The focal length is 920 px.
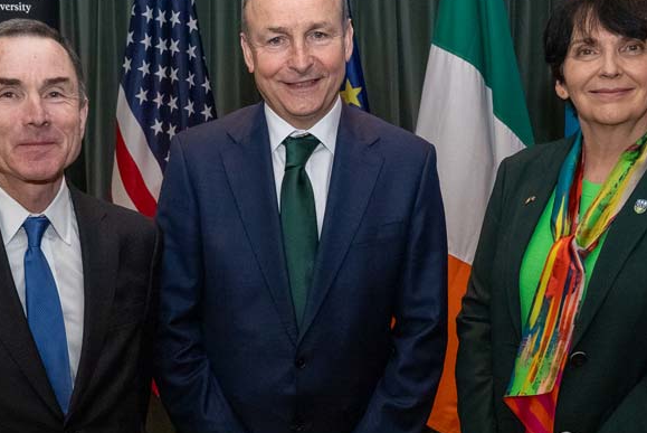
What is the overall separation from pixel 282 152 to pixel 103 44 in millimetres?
1936

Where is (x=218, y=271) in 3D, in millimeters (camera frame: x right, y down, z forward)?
(-208, 109, 1811)

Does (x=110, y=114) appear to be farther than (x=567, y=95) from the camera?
Yes

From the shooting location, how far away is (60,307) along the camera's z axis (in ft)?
5.31

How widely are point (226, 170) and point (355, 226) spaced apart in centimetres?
29

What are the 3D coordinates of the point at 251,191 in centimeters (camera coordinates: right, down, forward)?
(-14, -5, 184)

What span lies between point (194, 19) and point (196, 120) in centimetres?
35

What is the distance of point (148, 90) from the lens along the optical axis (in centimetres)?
319

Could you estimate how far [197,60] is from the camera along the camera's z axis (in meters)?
3.24

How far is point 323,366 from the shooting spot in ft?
5.88

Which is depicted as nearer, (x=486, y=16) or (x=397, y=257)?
(x=397, y=257)

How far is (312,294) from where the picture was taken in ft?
5.82

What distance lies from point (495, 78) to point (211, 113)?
39.3 inches

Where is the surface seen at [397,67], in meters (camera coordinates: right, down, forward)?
(0.30, -0.60, 3.77)

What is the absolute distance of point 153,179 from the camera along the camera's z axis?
3.17 metres

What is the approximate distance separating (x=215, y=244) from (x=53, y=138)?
37 centimetres

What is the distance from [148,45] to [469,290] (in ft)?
5.62

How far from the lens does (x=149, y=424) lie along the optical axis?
3.72m

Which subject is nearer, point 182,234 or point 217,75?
point 182,234

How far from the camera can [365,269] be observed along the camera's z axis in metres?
1.80

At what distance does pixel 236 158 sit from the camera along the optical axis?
187cm
